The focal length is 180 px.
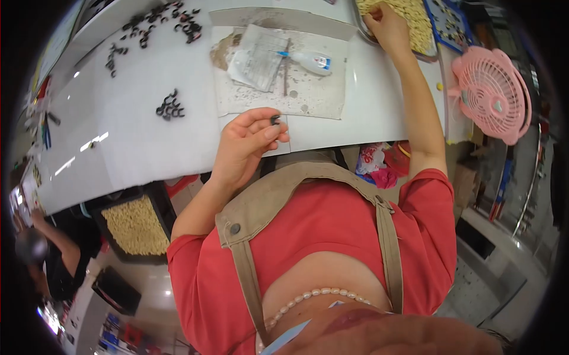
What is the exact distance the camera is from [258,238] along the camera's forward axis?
189 mm

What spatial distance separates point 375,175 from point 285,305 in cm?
62.4

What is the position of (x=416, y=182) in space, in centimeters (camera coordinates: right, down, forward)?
(20.2, -0.2, 23.5)

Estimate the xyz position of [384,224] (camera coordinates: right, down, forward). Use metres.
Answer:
(0.109, 0.047, 0.184)

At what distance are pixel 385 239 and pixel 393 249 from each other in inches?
0.60

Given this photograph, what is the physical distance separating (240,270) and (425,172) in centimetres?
29.2

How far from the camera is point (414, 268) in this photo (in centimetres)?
15.0

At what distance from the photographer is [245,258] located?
17.3 cm

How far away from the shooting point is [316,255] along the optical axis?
19.4cm

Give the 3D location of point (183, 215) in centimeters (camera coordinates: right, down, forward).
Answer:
(-18.9, 5.7, 29.0)

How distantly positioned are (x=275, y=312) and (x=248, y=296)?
33 millimetres

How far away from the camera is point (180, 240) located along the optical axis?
26.6cm

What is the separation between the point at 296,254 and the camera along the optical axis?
0.611ft

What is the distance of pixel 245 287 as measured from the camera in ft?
0.496

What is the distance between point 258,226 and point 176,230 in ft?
0.696

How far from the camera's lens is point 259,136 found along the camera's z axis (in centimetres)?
21.6

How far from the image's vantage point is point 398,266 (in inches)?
5.79
